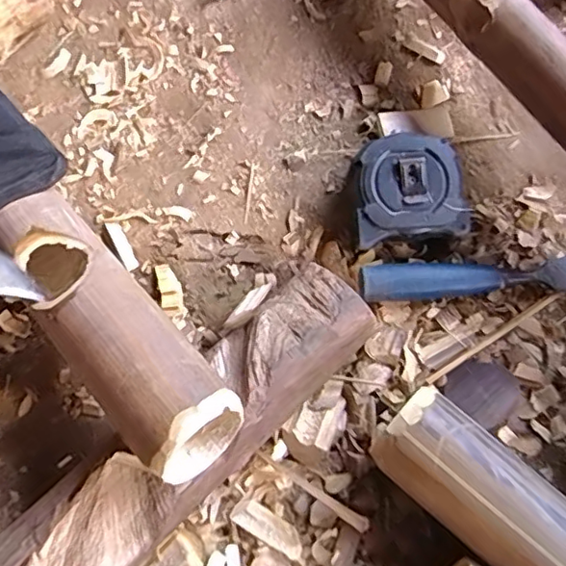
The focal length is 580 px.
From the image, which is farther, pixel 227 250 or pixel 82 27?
pixel 82 27

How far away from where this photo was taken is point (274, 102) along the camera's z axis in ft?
1.55

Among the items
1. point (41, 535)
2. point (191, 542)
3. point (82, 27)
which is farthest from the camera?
point (82, 27)

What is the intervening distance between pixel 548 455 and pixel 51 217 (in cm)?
37.0

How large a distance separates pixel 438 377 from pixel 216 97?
28.2 centimetres

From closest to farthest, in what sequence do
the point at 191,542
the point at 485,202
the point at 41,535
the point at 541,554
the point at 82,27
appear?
1. the point at 541,554
2. the point at 41,535
3. the point at 191,542
4. the point at 485,202
5. the point at 82,27

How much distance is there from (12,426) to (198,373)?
0.558 feet

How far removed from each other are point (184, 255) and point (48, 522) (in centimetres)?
19.4

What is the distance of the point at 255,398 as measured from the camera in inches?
14.34

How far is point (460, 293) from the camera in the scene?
0.42 meters

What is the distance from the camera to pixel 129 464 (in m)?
0.37

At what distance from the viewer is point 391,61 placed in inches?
18.82

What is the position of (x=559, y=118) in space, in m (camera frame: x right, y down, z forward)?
(0.180, -0.107, 0.367)

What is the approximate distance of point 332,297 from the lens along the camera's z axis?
0.38m

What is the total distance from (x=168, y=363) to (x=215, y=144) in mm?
207

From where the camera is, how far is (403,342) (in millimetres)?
417

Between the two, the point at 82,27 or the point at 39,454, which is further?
the point at 82,27

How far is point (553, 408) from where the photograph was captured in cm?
40.1

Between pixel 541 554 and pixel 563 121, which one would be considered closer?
pixel 541 554

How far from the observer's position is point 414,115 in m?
0.45

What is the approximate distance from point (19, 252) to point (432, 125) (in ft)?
1.02

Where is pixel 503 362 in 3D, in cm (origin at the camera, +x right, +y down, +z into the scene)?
(15.7, 5.6, 40.9)

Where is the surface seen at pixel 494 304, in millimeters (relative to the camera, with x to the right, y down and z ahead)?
(155, 16, 421)
